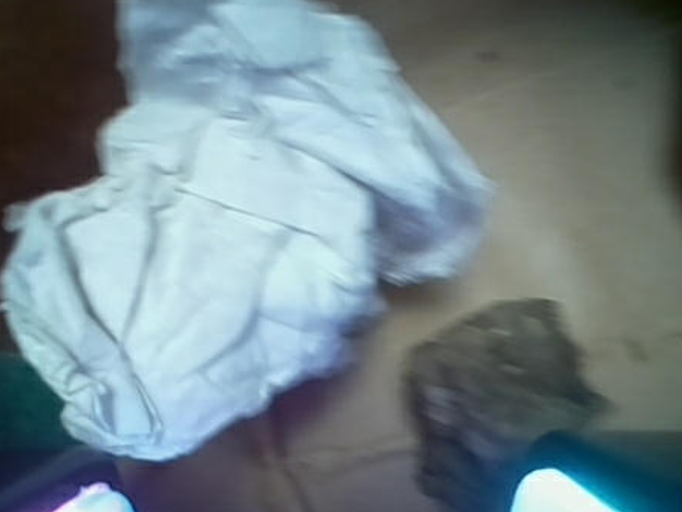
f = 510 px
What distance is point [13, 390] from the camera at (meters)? 0.072
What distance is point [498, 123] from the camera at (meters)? 0.116
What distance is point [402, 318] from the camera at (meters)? 0.102
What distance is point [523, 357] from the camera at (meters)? 0.080
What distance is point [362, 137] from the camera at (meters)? 0.063
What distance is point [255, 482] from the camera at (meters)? 0.091
